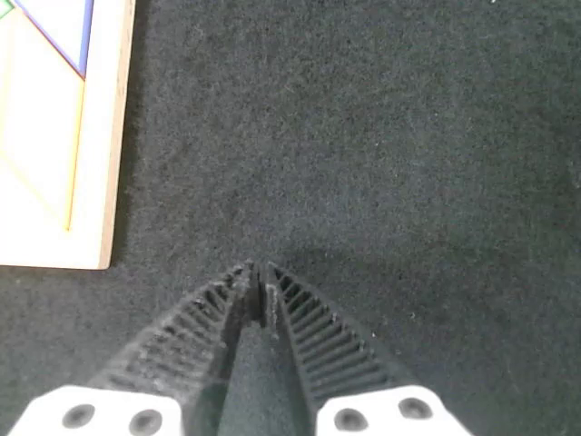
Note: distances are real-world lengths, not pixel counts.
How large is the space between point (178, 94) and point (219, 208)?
4.5cm

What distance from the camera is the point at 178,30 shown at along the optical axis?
0.502ft

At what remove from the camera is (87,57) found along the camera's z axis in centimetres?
14.9

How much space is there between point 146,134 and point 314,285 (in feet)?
0.268

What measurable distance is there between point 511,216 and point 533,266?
19 mm

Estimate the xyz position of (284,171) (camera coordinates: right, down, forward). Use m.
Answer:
(-0.006, -0.017, 0.148)

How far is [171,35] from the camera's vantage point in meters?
0.152

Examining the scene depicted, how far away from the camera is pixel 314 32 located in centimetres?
15.3

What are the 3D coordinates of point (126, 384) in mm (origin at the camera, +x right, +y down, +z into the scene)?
(-35, 33, 82)

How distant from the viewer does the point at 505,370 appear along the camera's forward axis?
14.2cm

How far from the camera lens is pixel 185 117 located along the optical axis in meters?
0.150

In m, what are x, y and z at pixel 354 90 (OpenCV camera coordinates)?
(0.019, -0.047, 0.151)

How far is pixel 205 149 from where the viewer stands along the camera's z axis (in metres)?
0.149

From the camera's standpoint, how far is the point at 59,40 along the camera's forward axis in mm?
149

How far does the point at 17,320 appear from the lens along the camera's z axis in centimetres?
14.2

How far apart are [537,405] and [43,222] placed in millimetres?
183

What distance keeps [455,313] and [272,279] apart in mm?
68

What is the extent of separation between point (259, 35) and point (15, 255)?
4.50 inches
